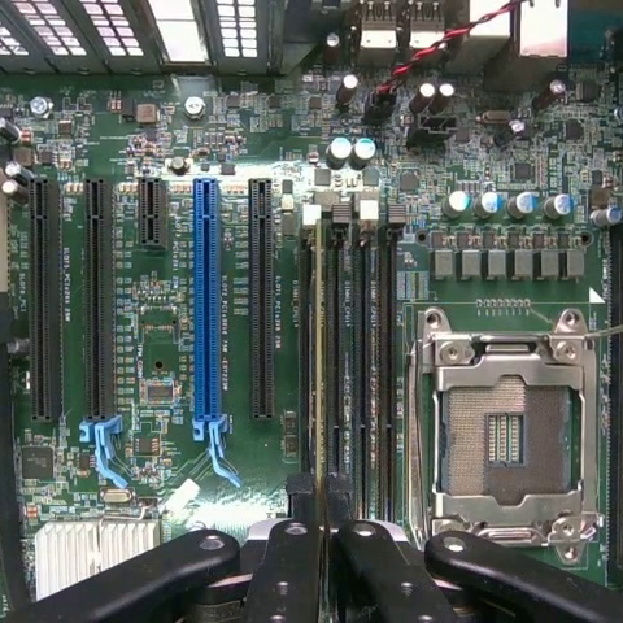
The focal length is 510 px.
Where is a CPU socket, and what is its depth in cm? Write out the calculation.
Location: (513, 396)
Edge pixels: (432, 437), (597, 433)
Apparent span = sqrt((597 - 432)^2 + (437 - 433)^2) = 165 px
Physical span ≈ 6.7 cm
Depth = focal length * physical span / apparent span = 510 * 6.7 / 165 = 20.7 cm
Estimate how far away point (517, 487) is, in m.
0.200
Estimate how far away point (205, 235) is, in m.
0.190
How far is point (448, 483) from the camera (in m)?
0.199
